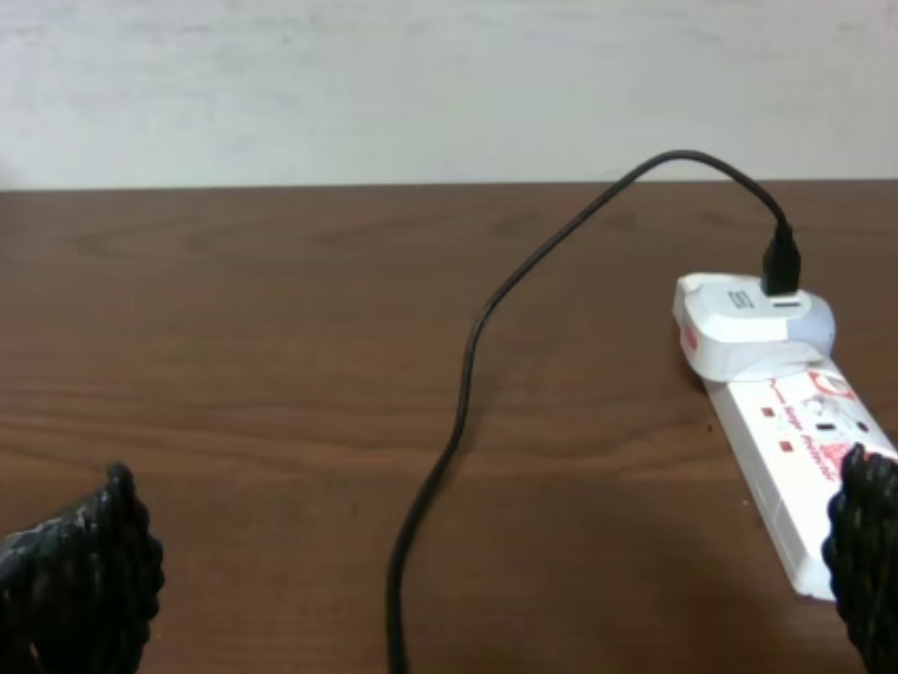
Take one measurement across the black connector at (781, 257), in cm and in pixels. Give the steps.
Actual size ≈ 3.5 cm
Endpoints: (781, 225), (781, 294)
Size in pixels = 294 − 225 = 69 px
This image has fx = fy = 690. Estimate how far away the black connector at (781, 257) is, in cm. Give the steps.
Depth = focal length × actual size / size in pixels = 690 × 3.5 / 69 = 35.0 cm
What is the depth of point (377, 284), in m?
0.47
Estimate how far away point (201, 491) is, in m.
0.32
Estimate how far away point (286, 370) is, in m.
0.39
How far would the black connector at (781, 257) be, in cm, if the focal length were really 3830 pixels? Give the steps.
Depth = focal length × actual size / size in pixels = 3830 × 3.5 / 69 = 194.3 cm
